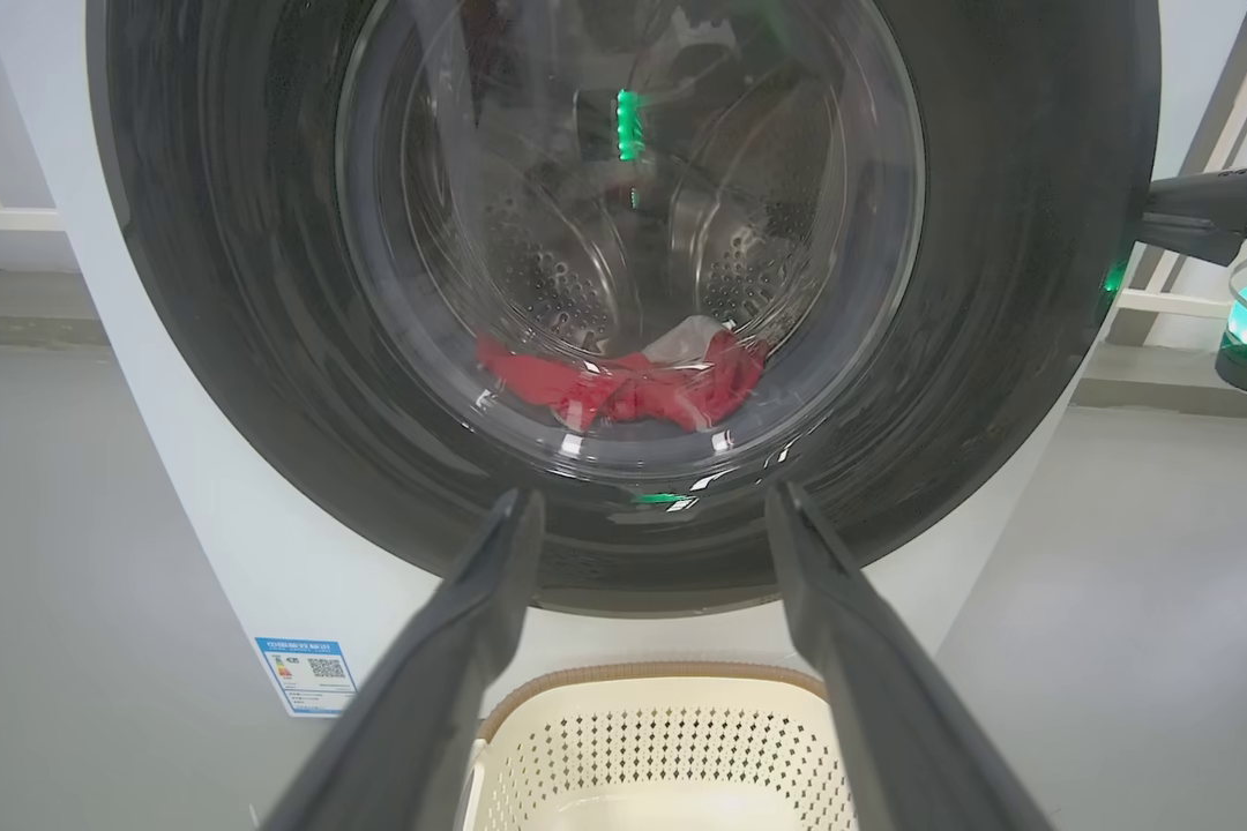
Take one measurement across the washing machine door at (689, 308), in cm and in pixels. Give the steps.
Real size ≈ 48.1 cm
Opposite edges: (155, 308), (1104, 308)
Apparent size = 1104 − 155 = 949 px
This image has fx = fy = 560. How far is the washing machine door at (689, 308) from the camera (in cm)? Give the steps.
Distance = focal length × real size / apparent size = 560 × 48.1 / 949 = 28.4 cm
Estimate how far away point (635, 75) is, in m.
0.294
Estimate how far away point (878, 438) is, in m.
0.346
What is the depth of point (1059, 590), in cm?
80.0
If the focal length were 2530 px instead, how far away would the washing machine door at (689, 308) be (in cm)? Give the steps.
Distance = focal length × real size / apparent size = 2530 × 48.1 / 949 = 128.2 cm
